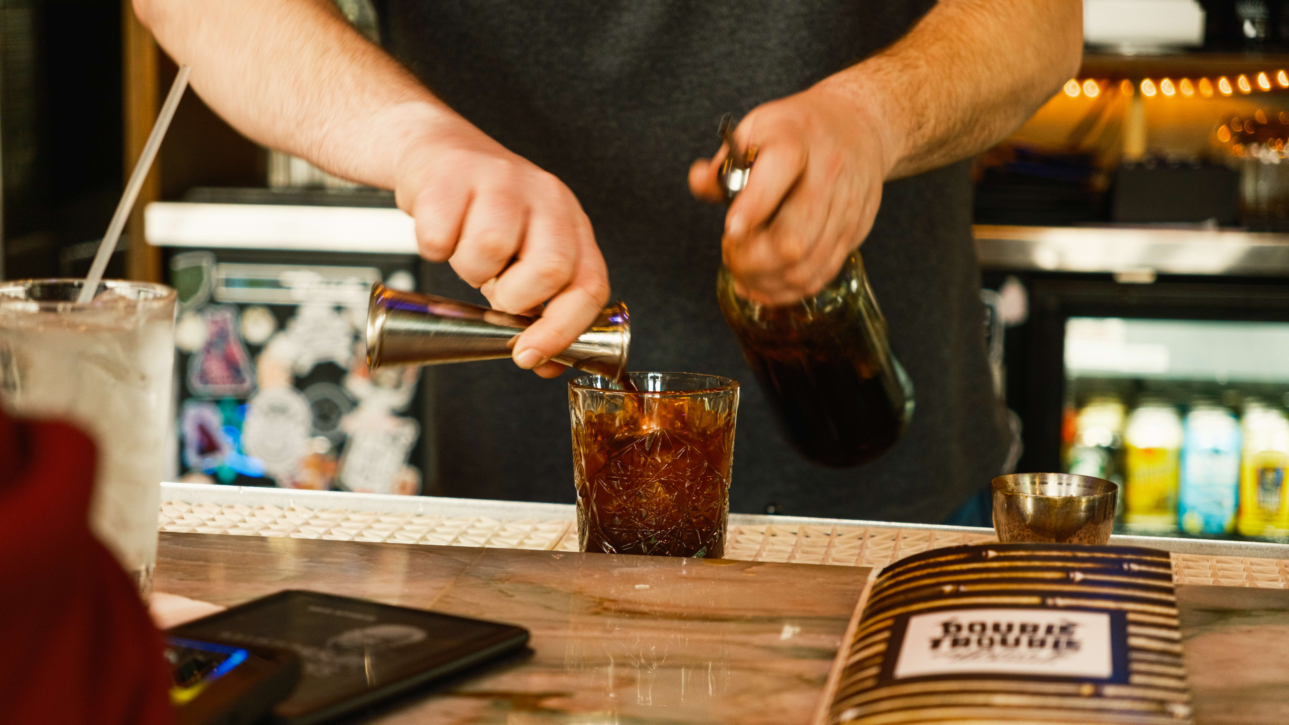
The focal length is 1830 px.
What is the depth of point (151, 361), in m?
0.75
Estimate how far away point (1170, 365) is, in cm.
235.1
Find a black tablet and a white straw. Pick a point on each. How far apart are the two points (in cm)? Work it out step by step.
Black tablet: pixel (354, 648), depth ≈ 74.1 cm
White straw: pixel (133, 187), depth ≈ 75.1 cm
Offset in the image plane ≈ 20.9 cm
Depth offset = 75.1 − 74.1 = 1.0 cm
Straight-line distance = √(offset in the image plane² + depth offset²) = √(20.9² + 1.0²) = 20.9 cm
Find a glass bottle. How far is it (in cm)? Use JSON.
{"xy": [820, 357], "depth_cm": 106.0}
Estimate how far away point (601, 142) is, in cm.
137.5
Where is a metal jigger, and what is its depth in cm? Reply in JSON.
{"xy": [478, 334], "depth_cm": 88.8}
